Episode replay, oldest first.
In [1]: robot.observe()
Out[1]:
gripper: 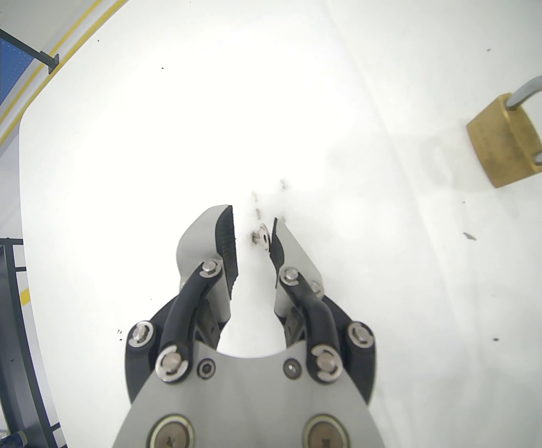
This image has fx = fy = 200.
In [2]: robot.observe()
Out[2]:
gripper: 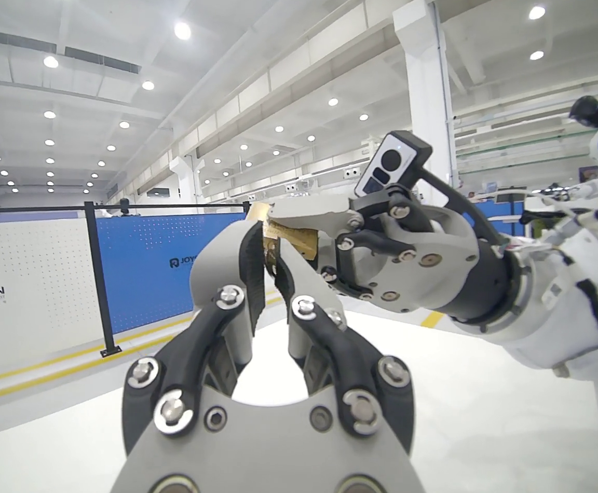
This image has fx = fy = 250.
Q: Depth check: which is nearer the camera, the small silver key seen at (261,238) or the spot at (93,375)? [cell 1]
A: the small silver key seen at (261,238)
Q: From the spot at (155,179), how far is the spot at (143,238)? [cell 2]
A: approx. 247.4 inches
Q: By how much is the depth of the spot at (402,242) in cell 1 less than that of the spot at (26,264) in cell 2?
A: 50.1 inches
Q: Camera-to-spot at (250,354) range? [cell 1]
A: approx. 5.8 inches
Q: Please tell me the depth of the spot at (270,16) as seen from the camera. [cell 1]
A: approx. 6.8 inches
